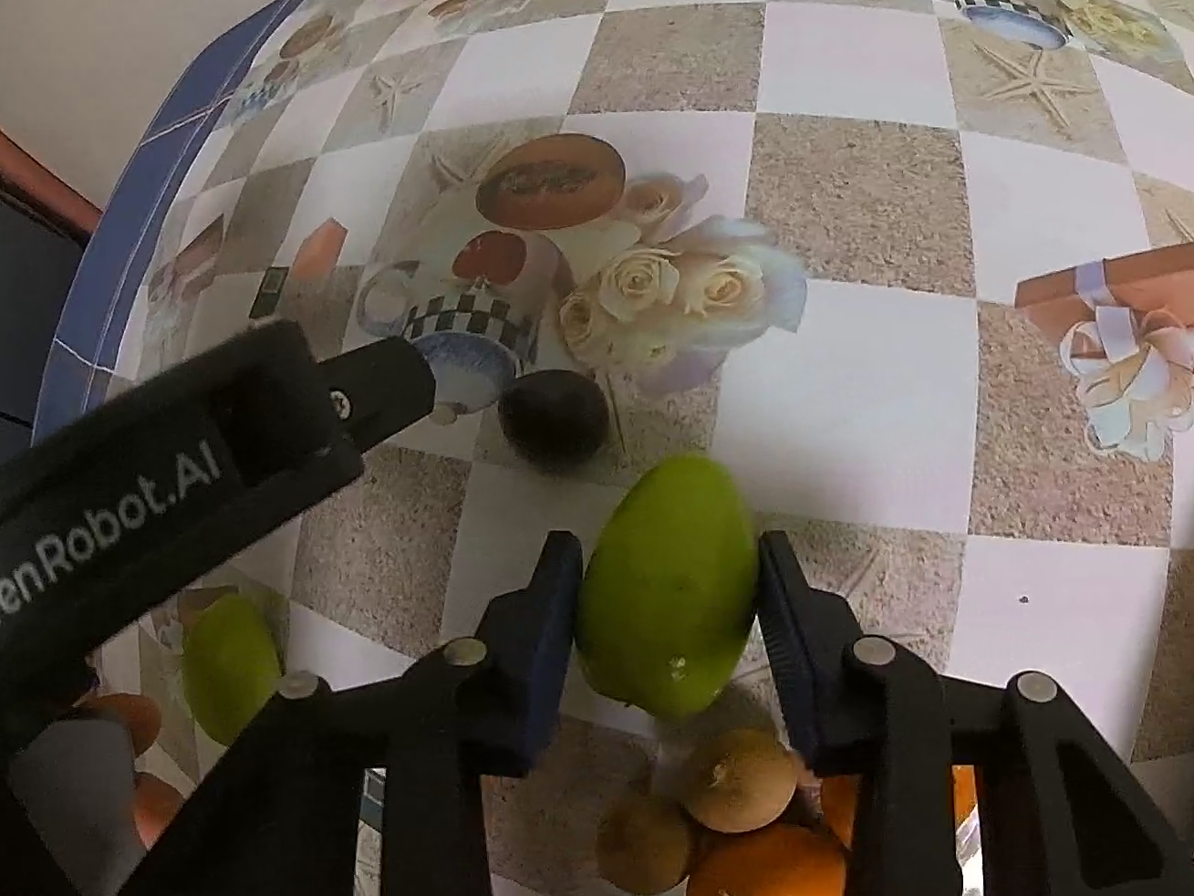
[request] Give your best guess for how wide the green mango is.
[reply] 3.5 centimeters
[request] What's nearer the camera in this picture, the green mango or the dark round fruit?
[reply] the green mango
